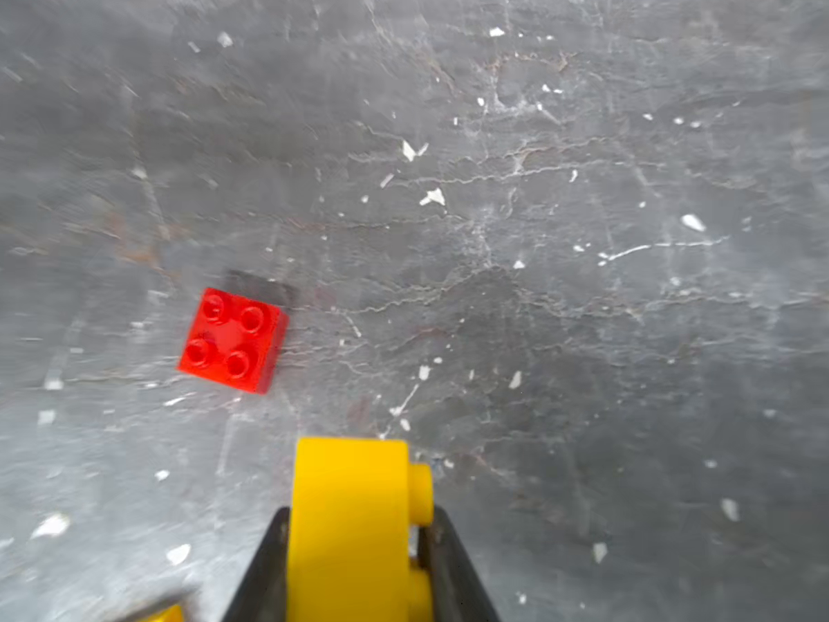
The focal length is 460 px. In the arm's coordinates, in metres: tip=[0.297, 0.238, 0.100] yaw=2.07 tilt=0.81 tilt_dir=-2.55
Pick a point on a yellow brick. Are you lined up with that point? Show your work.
Yellow brick: pixel (345, 565)
Where the gripper would land, going straight down: (369, 527)
Gap right in the image: about -0.002 m
Gap up in the image: about -0.002 m
Image right, in the arm's axes = (cos(yaw), sin(yaw)) = (cos(2.07), sin(2.07)) = (-0.479, 0.878)
Image up, in the arm's axes = (-sin(yaw), cos(yaw)) = (-0.878, -0.479)
Move = gap right * image right + gap up * image up = -0.002 * (-0.479, 0.878) + (-0.002) * (-0.878, -0.479) = (0.003, -0.001) m
Goal = tip + move = (0.297, 0.238) + (0.003, -0.001) = (0.300, 0.237) m
Distance to move = sqrt(0.003^2 + (-0.001)^2) = 0.003 m
Lined up (within 0.02 m)? 0.003 < 0.02, so yes
